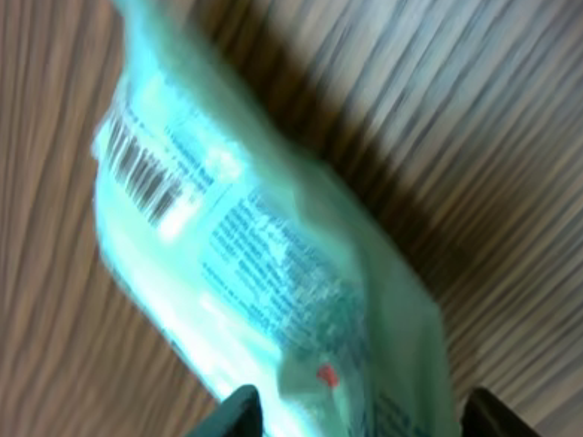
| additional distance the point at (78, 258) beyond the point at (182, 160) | 75 millimeters. |
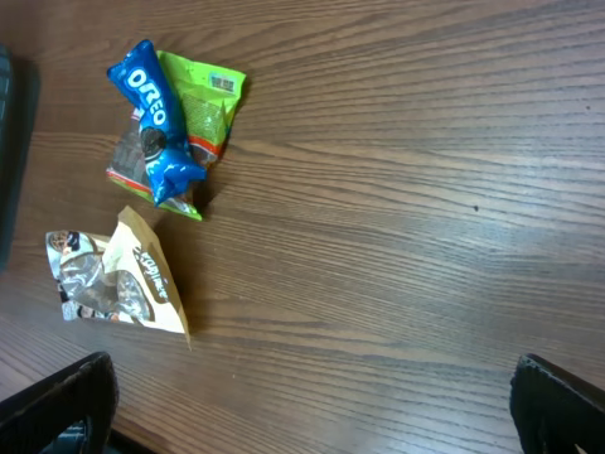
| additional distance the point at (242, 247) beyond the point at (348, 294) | 56 millimeters. |
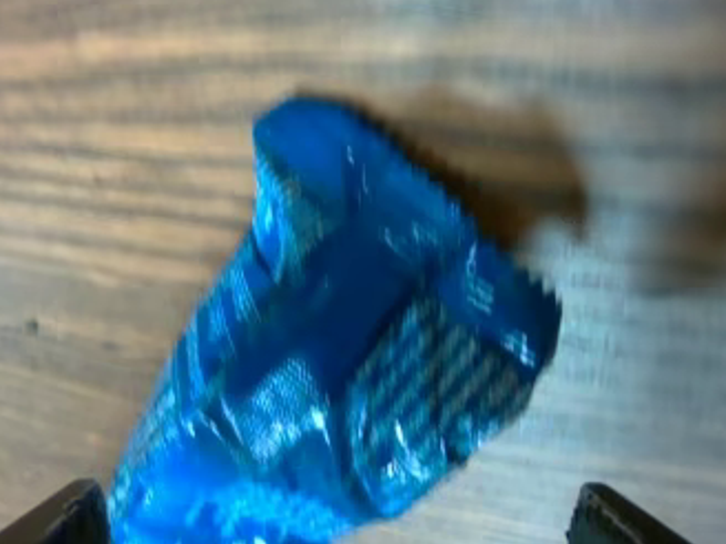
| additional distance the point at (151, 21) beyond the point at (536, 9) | 23 millimeters. |
